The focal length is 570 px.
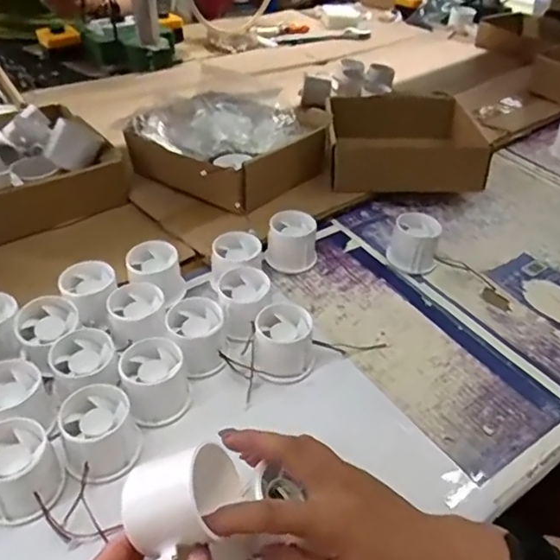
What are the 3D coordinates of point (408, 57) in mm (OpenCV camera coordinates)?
(309, -535, 1333)

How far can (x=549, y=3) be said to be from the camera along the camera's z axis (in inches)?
60.07

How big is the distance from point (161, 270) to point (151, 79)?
0.611m

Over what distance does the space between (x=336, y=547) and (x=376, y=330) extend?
260 millimetres

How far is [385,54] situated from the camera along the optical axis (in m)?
1.324

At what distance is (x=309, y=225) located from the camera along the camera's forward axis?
2.137 feet

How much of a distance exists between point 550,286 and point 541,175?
0.286 m

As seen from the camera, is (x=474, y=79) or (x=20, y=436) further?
(x=474, y=79)

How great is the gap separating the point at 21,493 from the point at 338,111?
67.2 centimetres

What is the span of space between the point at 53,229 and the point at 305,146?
342 millimetres

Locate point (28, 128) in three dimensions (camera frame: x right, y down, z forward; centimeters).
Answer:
(-32.7, -19.8, 75.1)

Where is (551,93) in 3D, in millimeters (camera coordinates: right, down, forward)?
(515, -352, 1041)

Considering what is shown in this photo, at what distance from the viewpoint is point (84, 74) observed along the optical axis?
3.689 feet

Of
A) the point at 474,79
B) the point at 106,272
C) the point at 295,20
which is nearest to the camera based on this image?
the point at 106,272

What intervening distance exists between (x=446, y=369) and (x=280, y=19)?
1190 mm

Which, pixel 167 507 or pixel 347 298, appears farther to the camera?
pixel 347 298

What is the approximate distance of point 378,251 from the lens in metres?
0.678

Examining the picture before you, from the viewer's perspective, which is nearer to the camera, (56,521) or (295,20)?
(56,521)

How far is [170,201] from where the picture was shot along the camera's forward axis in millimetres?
754

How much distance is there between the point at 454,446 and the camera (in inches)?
18.83

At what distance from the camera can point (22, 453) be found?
427mm

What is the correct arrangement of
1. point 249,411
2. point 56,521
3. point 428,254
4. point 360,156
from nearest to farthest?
point 56,521, point 249,411, point 428,254, point 360,156

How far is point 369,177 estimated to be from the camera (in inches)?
29.35
